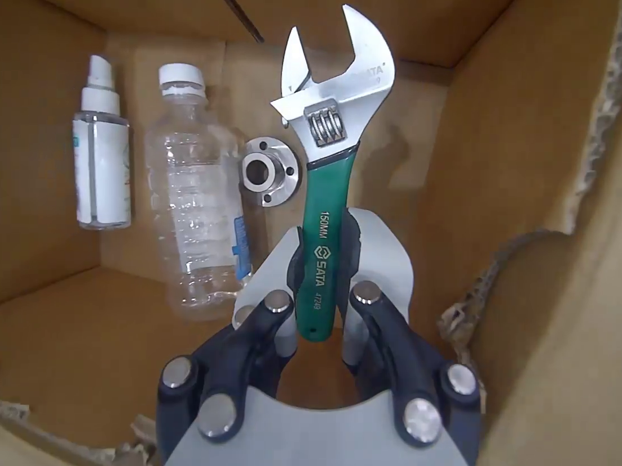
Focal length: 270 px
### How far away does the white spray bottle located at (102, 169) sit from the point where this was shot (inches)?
8.5 inches

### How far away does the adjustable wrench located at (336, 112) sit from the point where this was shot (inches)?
3.8 inches

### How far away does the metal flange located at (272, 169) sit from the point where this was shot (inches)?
8.0 inches

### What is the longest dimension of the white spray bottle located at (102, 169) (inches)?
5.6 inches

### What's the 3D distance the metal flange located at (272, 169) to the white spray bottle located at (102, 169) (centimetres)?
14.2 centimetres

